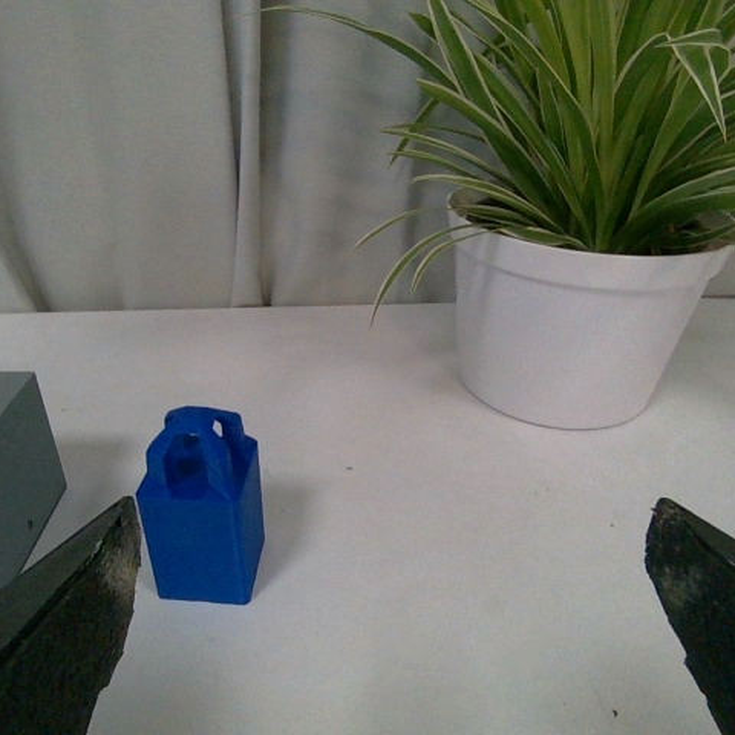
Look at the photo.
1. Which way, and how far, should the hand shift sideways to be centered on the green plant?
Right by 5.6 inches
2. Which way, and how far, should the hand shift sideways to be centered on the white pot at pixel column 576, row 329?
Right by 5.4 inches
3. Should the gripper go up or down in the onboard camera view so it's aimed squarely at the green plant?
Up
